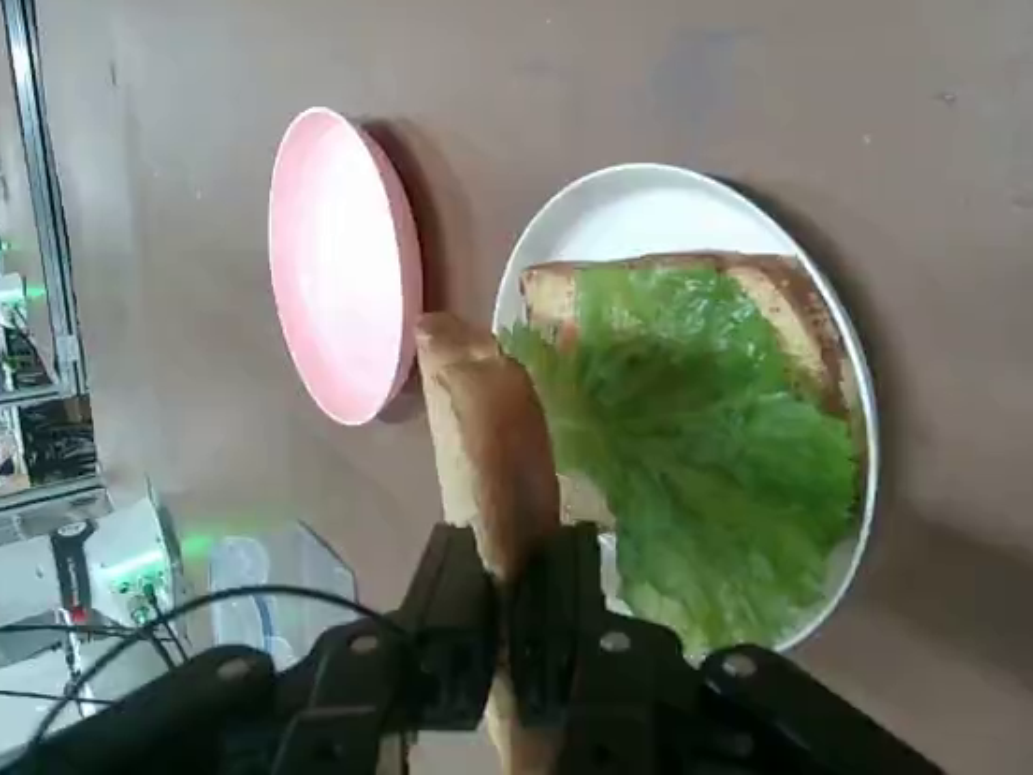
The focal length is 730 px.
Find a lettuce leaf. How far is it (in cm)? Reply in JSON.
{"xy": [678, 409], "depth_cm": 22.9}
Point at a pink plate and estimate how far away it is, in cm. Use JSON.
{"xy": [345, 268], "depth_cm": 48.9}
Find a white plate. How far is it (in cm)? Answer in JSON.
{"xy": [620, 212], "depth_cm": 28.1}
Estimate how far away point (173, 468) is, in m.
1.05
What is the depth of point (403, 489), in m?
0.48
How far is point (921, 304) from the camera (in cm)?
20.5
